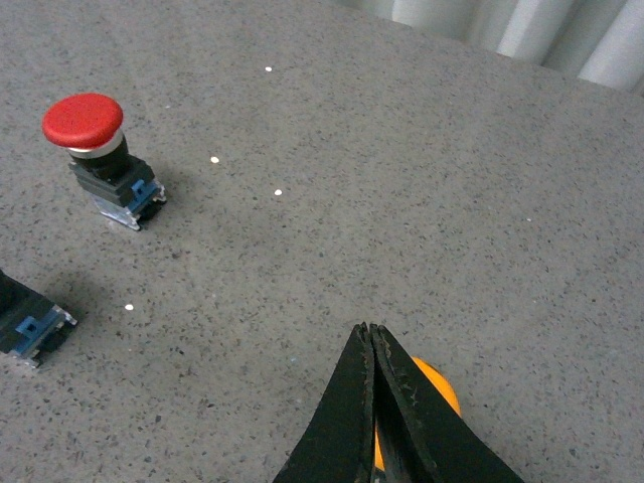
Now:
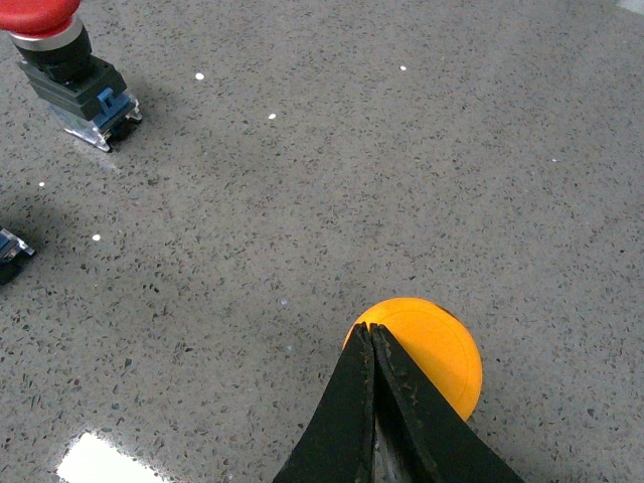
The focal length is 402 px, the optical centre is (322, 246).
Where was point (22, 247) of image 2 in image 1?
[68, 318]
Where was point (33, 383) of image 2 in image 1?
[77, 440]
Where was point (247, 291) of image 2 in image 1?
[260, 350]
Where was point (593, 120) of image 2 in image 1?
[562, 181]
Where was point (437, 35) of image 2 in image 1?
[420, 112]
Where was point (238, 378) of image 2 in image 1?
[255, 430]
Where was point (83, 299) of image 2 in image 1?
[118, 363]
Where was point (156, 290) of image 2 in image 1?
[181, 352]
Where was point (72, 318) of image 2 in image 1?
[110, 380]
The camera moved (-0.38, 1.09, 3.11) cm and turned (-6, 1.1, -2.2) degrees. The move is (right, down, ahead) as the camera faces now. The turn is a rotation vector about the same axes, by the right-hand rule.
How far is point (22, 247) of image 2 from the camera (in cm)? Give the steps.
Match in image 1: (68, 318)
Lens distortion: small
Corrected for the turn = (68, 318) rotated by (6, -1.1, 2.2) degrees = (58, 266)
Disparity in x = 58 - 22 = 36 px
Pixels from centre = 58 - 322 = -264 px
Depth = (focal length · move right - pixels from centre · move ahead) / disparity = (402 · (-0.38) - (-264) · 3.11) / 36 = (-152.76 - (-821.04)) / 36 = 668.28 / 36 = 18.6 cm
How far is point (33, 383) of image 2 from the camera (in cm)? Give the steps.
Match in image 1: (77, 440)
Lens distortion: small
Corrected for the turn = (77, 440) rotated by (6, -1.1, 2.2) degrees = (71, 383)
Disparity in x = 71 - 33 = 38 px
Pixels from centre = 71 - 322 = -251 px
Depth = (focal length · move right - pixels from centre · move ahead) / disparity = (402 · (-0.38) - (-251) · 3.11) / 38 = (-152.76 - (-780.61)) / 38 = 627.85 / 38 = 16.5 cm
